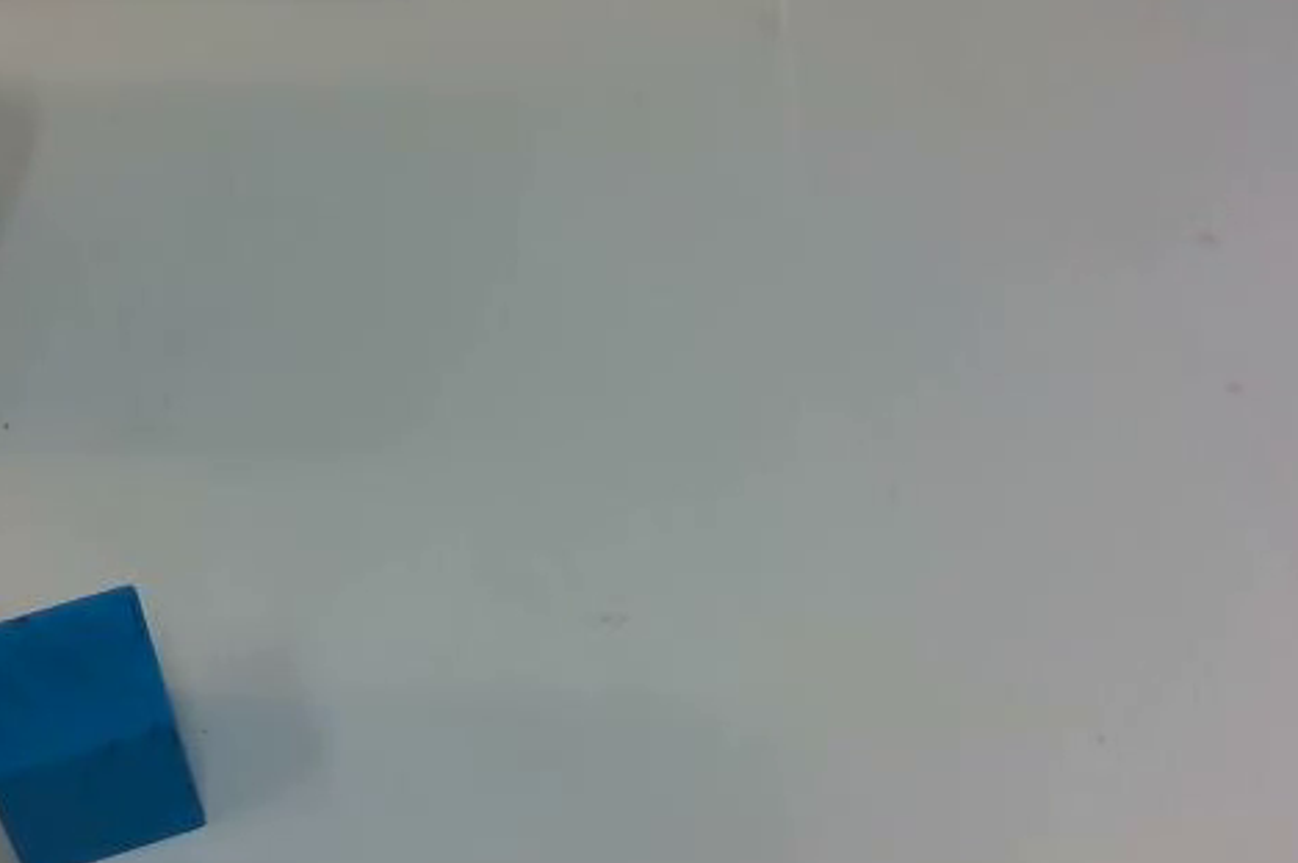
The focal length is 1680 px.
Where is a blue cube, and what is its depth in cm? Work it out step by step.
Location: (87, 778)
Edges: (38, 613), (109, 852)
Size in pixels = √((109 - 38)² + (852 - 613)²) = 249 px
Physical size ≈ 6.5 cm
Depth = focal length × physical size / size in pixels = 1680 × 6.5 / 249 = 43.9 cm
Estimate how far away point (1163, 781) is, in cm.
44.1
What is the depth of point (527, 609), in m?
0.493
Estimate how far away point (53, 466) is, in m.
0.546
